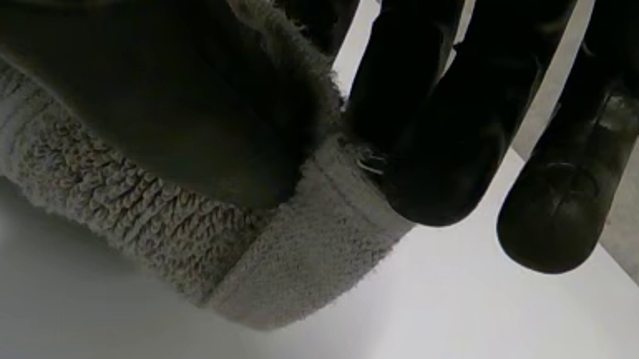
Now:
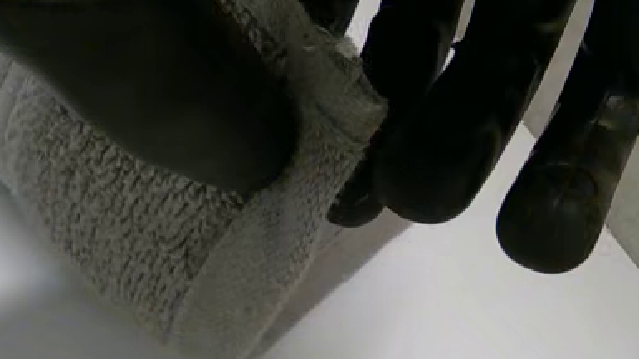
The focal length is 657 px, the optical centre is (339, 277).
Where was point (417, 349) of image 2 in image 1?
[401, 324]
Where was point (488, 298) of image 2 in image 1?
[460, 266]
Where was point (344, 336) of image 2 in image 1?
[326, 316]
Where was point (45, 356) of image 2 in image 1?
out of view
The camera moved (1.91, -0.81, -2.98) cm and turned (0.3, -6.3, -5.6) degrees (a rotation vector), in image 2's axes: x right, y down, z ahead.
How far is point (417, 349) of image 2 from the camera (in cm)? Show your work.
Same point in image 1: (401, 324)
Lens distortion: small
Without the rotation = (401, 324) rotated by (-0.3, 6.3, 5.6) degrees = (470, 338)
Shift in x = 470 - 417 = 53 px
Pixels from centre = 470 - 339 = 131 px
Depth = (focal length * move right - pixels from centre * move ahead) / shift = (657 * 1.91 - 131 * (-2.98)) / 53 = (1254.87 - (-390.38)) / 53 = 1645.25 / 53 = 31.0 cm
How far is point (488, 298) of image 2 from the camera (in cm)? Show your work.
Same point in image 1: (460, 266)
Lens distortion: small
Without the rotation = (460, 266) rotated by (-0.3, 6.3, 5.6) degrees = (537, 285)
Shift in x = 537 - 488 = 49 px
Pixels from centre = 537 - 339 = 198 px
Depth = (focal length * move right - pixels from centre * move ahead) / shift = (657 * 1.91 - 198 * (-2.98)) / 49 = (1254.87 - (-590.04)) / 49 = 1844.91 / 49 = 37.7 cm
